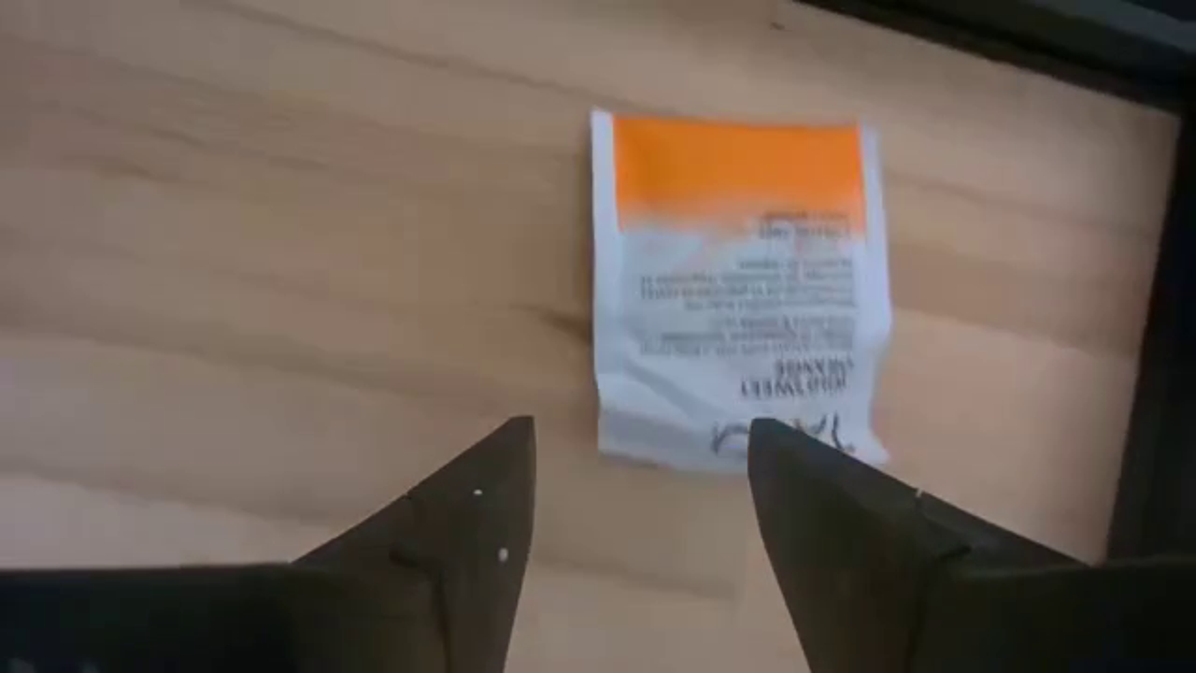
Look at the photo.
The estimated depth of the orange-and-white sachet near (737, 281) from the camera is 13.4cm.
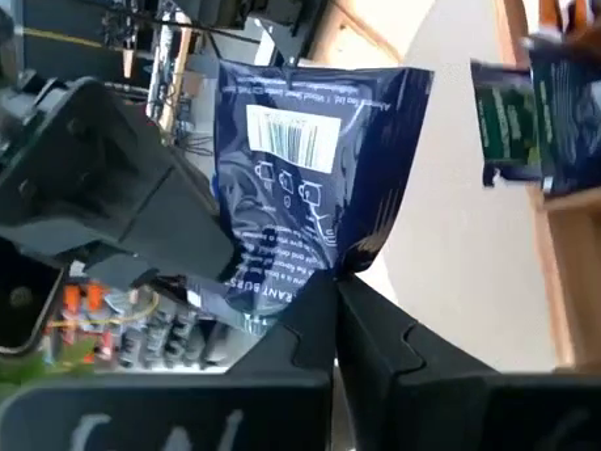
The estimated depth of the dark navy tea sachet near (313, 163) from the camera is 9.9cm.
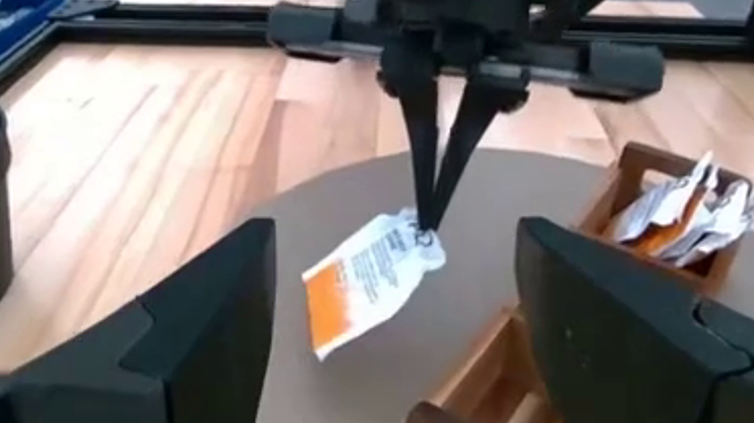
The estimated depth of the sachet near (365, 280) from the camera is 31.9cm.
